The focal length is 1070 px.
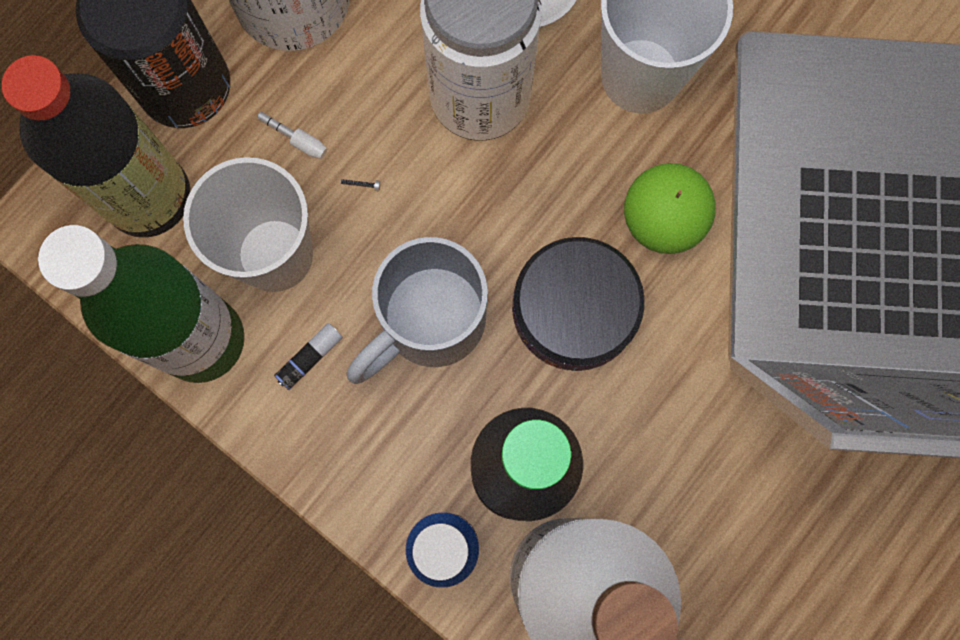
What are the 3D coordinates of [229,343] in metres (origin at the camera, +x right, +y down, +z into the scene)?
(-0.159, 0.015, 0.679)

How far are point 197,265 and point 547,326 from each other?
0.796 feet

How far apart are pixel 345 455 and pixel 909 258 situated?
399mm

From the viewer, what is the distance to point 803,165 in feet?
2.386

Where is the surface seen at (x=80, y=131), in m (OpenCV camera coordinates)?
(-0.216, -0.102, 0.576)

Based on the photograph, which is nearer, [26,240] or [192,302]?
[192,302]

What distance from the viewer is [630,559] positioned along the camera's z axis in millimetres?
475

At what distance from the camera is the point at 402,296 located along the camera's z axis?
2.356ft

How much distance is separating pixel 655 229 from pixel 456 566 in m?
0.251

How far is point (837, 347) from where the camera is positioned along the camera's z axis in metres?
0.705

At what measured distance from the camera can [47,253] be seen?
48.9cm

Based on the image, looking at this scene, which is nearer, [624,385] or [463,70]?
[463,70]

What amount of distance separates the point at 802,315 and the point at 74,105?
18.31 inches

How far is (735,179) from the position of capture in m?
0.727

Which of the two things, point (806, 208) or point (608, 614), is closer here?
point (608, 614)

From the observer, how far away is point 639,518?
2.284 ft

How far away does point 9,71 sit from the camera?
54.6 centimetres

